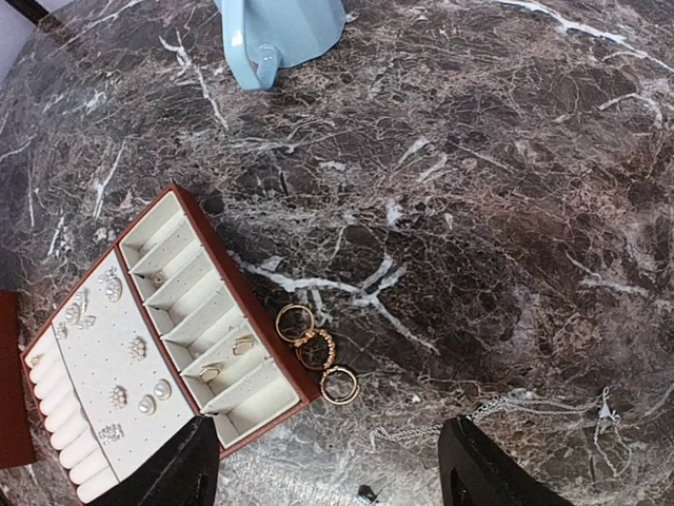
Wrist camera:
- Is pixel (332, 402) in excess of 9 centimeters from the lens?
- Yes.
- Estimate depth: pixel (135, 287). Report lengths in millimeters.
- 203 millimeters.
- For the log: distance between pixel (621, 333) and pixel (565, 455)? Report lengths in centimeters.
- 7.3 centimeters.
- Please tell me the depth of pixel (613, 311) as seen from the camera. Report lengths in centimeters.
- 15.3 centimeters.
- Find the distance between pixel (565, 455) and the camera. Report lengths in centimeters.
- 14.3 centimeters.
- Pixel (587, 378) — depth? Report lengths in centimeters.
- 15.0 centimeters.
